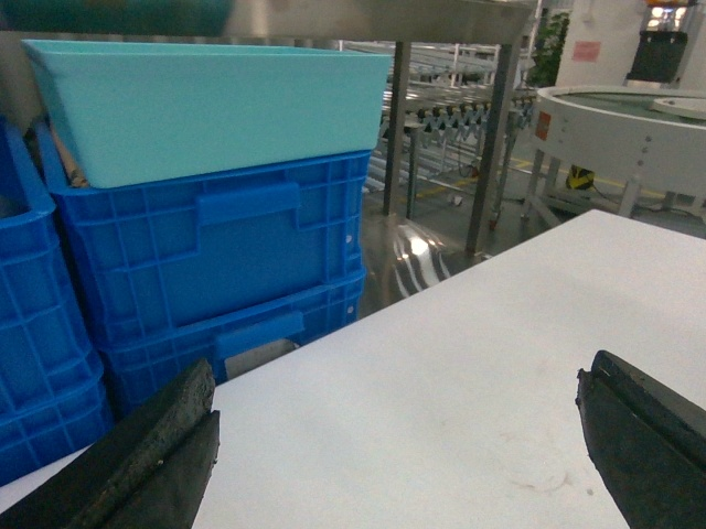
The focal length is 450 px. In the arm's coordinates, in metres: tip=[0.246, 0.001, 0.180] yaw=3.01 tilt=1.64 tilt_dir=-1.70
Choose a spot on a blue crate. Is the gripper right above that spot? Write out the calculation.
Blue crate: at (47, 352)
Where the gripper would land: below the image
Error right in the image ≈ -0.257 m
Error up in the image ≈ 0.211 m
Image right, in the arm's axes = (cos(yaw), sin(yaw)) = (cos(3.01), sin(3.01)) = (-0.991, 0.131)
Image up, in the arm's axes = (-sin(yaw), cos(yaw)) = (-0.131, -0.991)
Move = error right × image right + error up × image up = -0.257 × (-0.991, 0.131) + 0.211 × (-0.131, -0.991) = (0.227, -0.243) m
New position = tip + move = (0.246, 0.001) + (0.227, -0.243) = (0.473, -0.242) m
Length of the move = √(0.227² + (-0.243)²) = 0.333 m
Lined up (within 0.02 m)? 0.333 ≥ 0.02, so no
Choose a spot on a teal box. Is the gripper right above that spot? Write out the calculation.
Teal box: at (143, 112)
Where the gripper would land: below the image
Error right in the image ≈ -0.181 m
Error up in the image ≈ 0.294 m
Image right, in the arm's axes = (cos(yaw), sin(yaw)) = (cos(3.01), sin(3.01)) = (-0.991, 0.131)
Image up, in the arm's axes = (-sin(yaw), cos(yaw)) = (-0.131, -0.991)
Move = error right × image right + error up × image up = -0.181 × (-0.991, 0.131) + 0.294 × (-0.131, -0.991) = (0.141, -0.315) m
New position = tip + move = (0.246, 0.001) + (0.141, -0.315) = (0.387, -0.314) m
Length of the move = √(0.141² + (-0.315)²) = 0.345 m
Lined up (within 0.02 m)? 0.345 ≥ 0.02, so no
